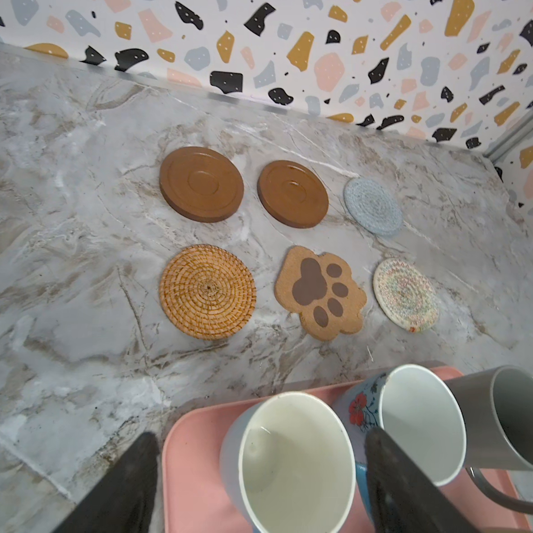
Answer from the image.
Along the tool's pointing axis, how far past the tip is the plain light blue cup at x=287, y=464, in cm? Digits only. 10.3
Determine the axial distance between the fingertips and the paw-shaped coaster at x=317, y=291. I need it in cm. Digits only. 26.7
In gripper terms, how much left/right and up/down until the tool tip points at the plain light blue cup at x=287, y=464, in cm? right: 2.4; down: 16.9
In this wrist-cam shot, is the light blue mug at x=405, y=402 on the left or the right side of the fingers? right
Right or left: which way to slide the gripper toward the paw-shaped coaster at x=317, y=291? right
After going 9 centimeters forward, am I still short of the light blue mug at x=405, y=402? Answer yes or no. Yes.
